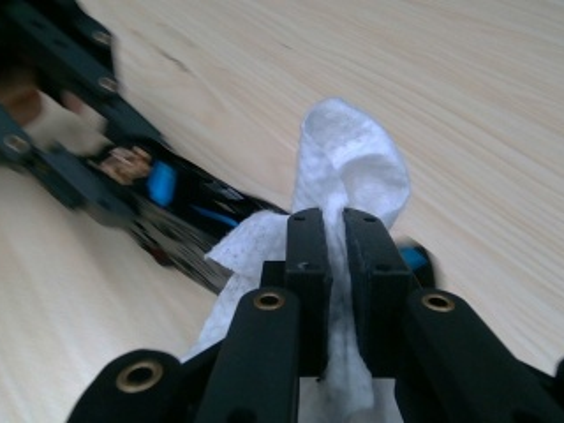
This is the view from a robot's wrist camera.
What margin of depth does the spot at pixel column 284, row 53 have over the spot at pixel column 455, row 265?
5.0 inches
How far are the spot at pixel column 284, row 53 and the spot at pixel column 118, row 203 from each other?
8.6 inches
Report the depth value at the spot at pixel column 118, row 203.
5.9 inches
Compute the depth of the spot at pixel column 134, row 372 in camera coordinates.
2.2 inches
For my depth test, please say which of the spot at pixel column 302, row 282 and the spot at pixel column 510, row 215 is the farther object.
The spot at pixel column 510, row 215
